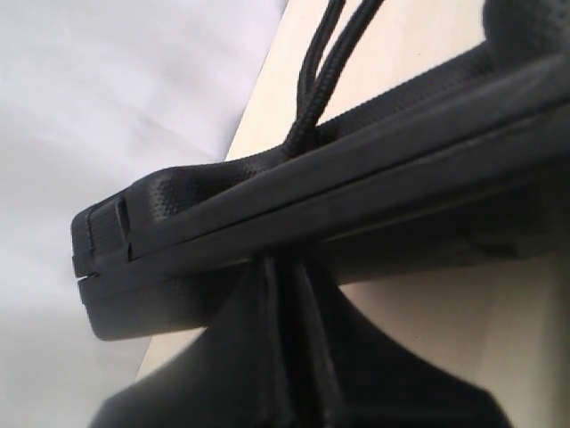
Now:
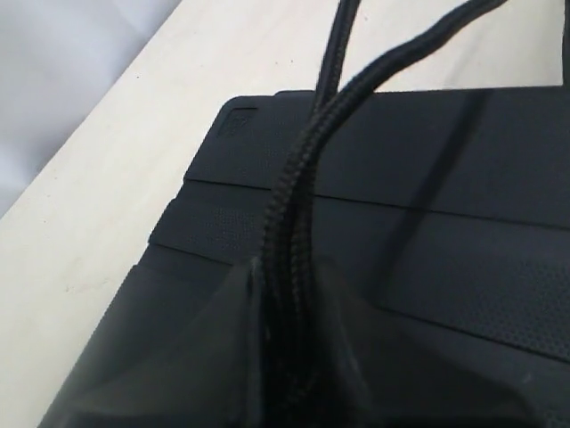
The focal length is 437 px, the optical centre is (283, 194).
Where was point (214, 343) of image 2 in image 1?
on the gripper
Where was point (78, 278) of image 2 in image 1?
hidden
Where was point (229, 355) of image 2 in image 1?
on the gripper
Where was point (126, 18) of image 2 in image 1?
[201, 151]
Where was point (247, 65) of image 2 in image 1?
hidden
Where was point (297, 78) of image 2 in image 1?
hidden
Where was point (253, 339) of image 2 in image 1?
on the gripper
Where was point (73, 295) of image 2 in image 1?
hidden
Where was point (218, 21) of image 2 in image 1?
[273, 131]
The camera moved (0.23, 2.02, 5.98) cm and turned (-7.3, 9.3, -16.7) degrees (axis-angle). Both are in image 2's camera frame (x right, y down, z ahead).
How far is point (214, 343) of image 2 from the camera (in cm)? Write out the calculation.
Same point in image 1: it moves with the camera, so can't triangulate
Depth: about 7.3 cm
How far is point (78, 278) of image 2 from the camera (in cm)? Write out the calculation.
Same point in image 1: hidden, so can't triangulate
Depth: about 31.8 cm
